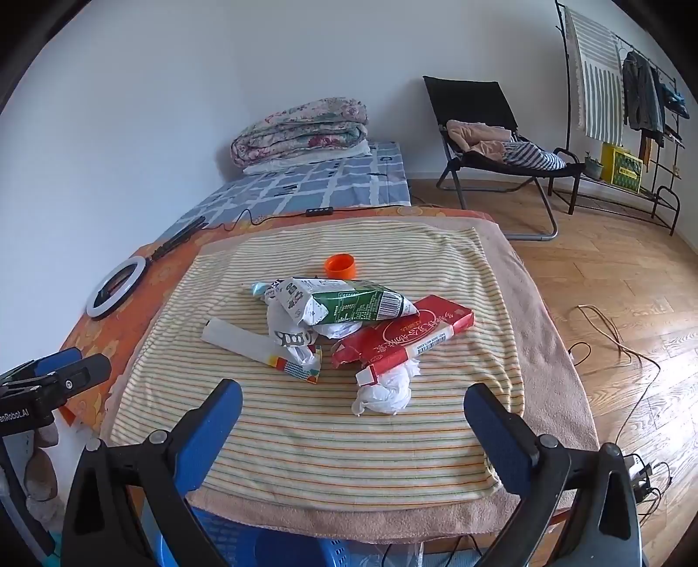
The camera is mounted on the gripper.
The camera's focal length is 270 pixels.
(1) Of the spot at pixel <271, 424> and the spot at pixel <474, 330>, which sits deeper in the scene?
Solution: The spot at pixel <474, 330>.
(2) Find the distance between the spot at pixel <240, 429> and the camera. No need to be exact. Don't use digits.
Solution: Ten inches.
(3) How far away from the viewer does the spot at pixel <493, 325> sit? No need to be exact. Don't use digits.
Solution: Twelve inches.
(4) Could you estimate how far the spot at pixel <357, 176> is from the camera? No need to be exact. Don't use digits.
Solution: Thirty-six inches.
